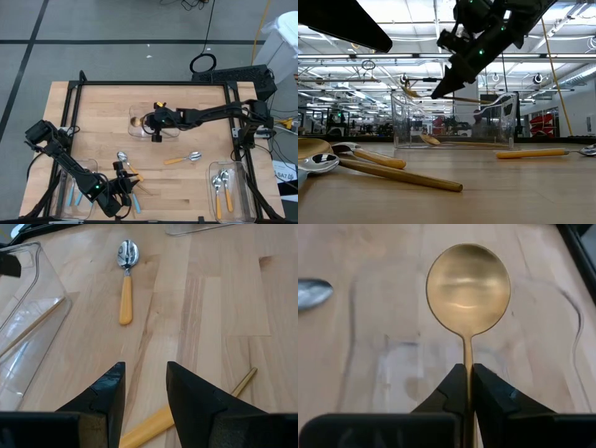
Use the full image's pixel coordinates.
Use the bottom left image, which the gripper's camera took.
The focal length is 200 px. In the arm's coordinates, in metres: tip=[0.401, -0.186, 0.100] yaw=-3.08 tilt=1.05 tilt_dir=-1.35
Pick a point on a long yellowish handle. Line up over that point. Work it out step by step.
Long yellowish handle: at (154, 423)
Where the gripper would land: (167, 426)
Gap right in the image ≈ -0.012 m
Gap up in the image ≈ 0.004 m
Image right, in the arm's axes = (cos(yaw), sin(yaw)) = (cos(-3.08), sin(-3.08)) = (-0.998, -0.062)
Image up, in the arm's axes = (-sin(yaw), cos(yaw)) = (0.062, -0.998)
Move = gap right × image right + gap up × image up = -0.012 × (-0.998, -0.062) + 0.004 × (0.062, -0.998) = (0.012, -0.003) m
Goal = tip + move = (0.401, -0.186) + (0.012, -0.003) = (0.413, -0.189) m
Length of the move = √(0.012² + (-0.003)²) = 0.012 m
Lined up already (within 0.02 m)? 0.012 < 0.02, so yes
